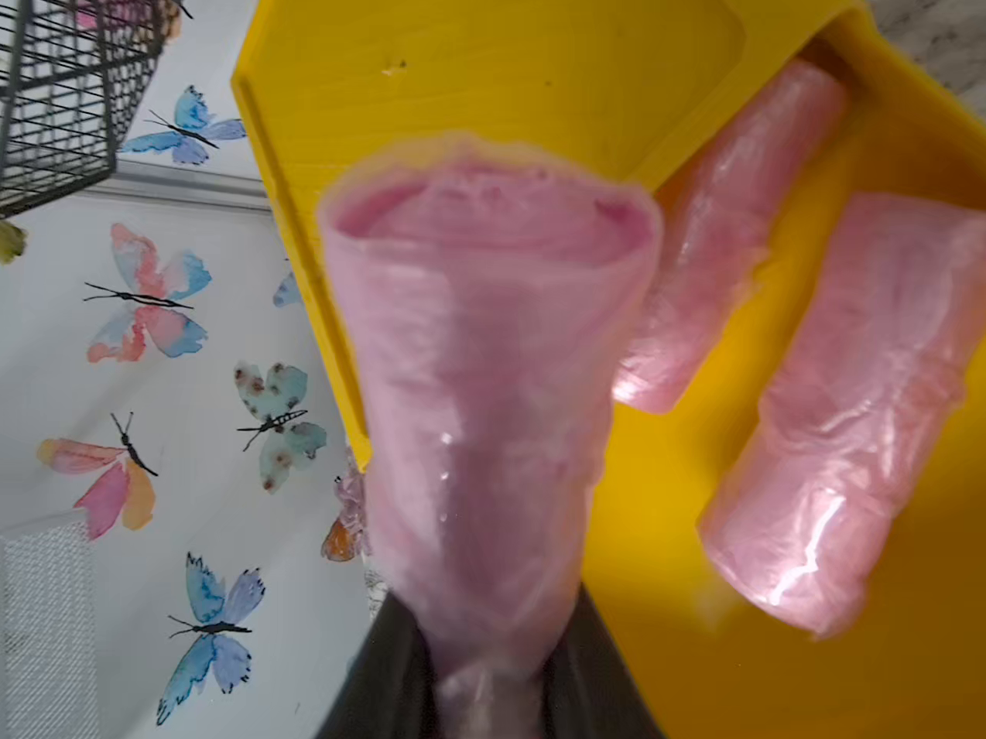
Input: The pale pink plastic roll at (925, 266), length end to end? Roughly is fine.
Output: The object referred to as the pale pink plastic roll at (925, 266) is roughly 10 centimeters long.
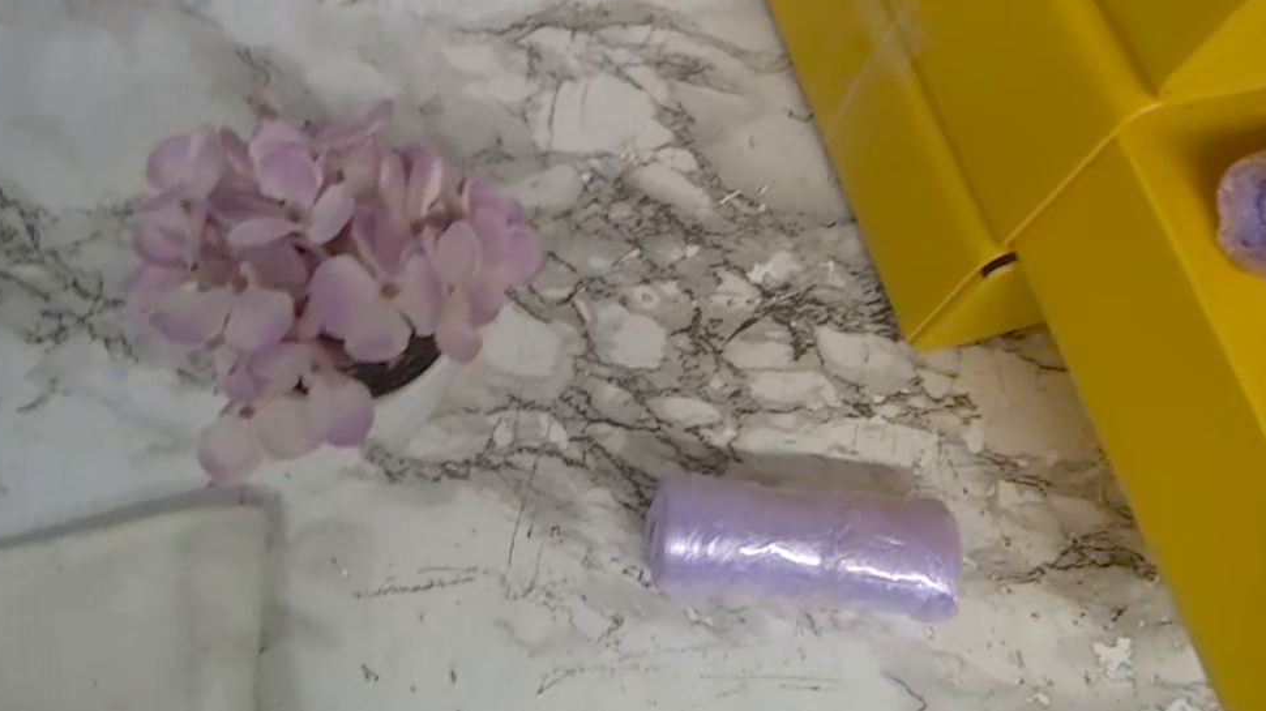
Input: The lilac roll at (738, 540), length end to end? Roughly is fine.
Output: The object referred to as the lilac roll at (738, 540) is roughly 10 centimeters long.
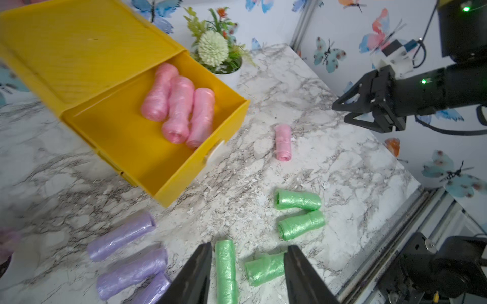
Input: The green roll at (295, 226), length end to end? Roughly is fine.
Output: The object referred to as the green roll at (295, 226) is roughly 11 centimeters long.
